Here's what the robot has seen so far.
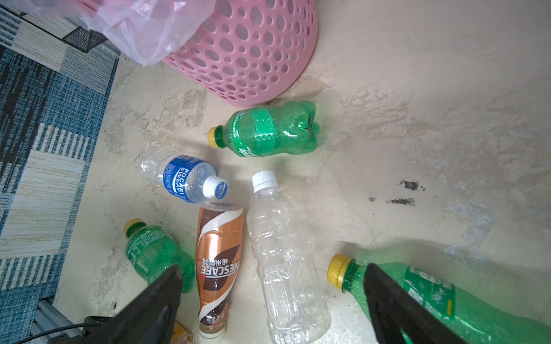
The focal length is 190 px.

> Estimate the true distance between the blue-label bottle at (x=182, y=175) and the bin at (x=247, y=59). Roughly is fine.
~164 millimeters
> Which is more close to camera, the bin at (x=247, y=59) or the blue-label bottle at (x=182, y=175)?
The bin
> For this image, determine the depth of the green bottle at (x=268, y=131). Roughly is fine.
~227 millimeters
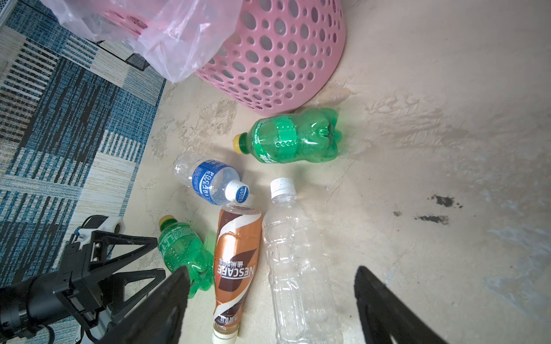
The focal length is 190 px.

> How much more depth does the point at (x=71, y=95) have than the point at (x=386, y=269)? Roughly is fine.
~362 millimeters
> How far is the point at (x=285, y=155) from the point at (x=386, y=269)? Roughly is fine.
~152 millimeters
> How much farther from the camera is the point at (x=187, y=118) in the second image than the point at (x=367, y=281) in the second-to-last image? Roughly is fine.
422 millimeters
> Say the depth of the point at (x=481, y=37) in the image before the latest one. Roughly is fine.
~199 millimeters
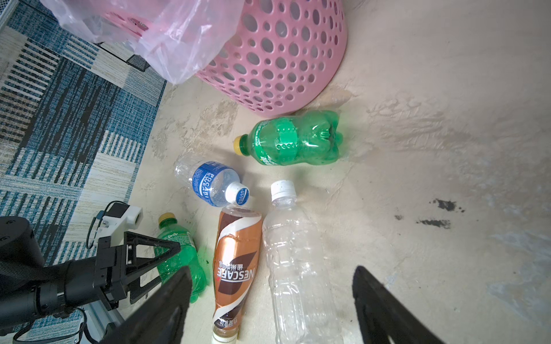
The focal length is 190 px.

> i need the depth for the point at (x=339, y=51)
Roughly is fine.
~259 millimeters
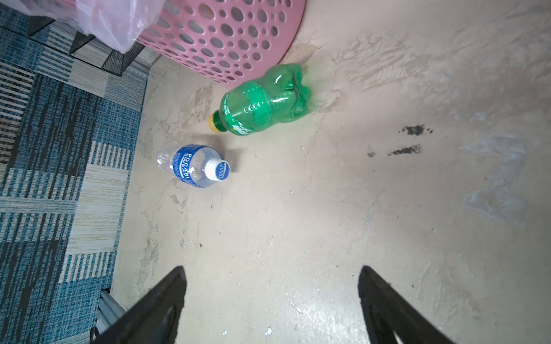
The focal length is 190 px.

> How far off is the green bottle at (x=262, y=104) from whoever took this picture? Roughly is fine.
~221 millimeters
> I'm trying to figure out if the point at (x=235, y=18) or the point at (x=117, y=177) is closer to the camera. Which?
The point at (x=235, y=18)
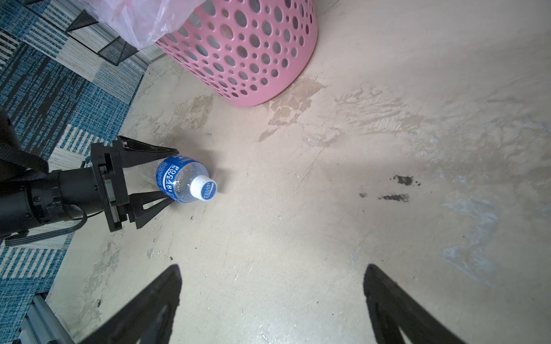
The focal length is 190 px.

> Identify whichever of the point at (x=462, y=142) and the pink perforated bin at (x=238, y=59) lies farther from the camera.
The pink perforated bin at (x=238, y=59)
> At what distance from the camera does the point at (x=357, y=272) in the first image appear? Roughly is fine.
~182 millimeters
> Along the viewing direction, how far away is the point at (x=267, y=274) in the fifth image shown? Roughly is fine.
~218 millimeters
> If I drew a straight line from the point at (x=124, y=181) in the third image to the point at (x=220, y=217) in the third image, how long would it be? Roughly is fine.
~590 millimeters
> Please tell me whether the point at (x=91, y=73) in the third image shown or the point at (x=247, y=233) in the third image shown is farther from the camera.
The point at (x=91, y=73) in the third image shown
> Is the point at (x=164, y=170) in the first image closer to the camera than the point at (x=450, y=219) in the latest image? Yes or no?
No
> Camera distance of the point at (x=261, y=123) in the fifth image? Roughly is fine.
~302 millimeters
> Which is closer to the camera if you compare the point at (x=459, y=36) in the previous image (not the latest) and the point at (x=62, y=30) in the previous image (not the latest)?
The point at (x=459, y=36) in the previous image (not the latest)
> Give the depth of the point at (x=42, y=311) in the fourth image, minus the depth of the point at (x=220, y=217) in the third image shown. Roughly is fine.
259 millimeters
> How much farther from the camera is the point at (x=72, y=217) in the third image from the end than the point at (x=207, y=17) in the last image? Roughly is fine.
372 millimeters
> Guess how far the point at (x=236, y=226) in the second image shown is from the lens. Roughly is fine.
~234 millimeters
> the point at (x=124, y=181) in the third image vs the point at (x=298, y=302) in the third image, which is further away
The point at (x=124, y=181) in the third image
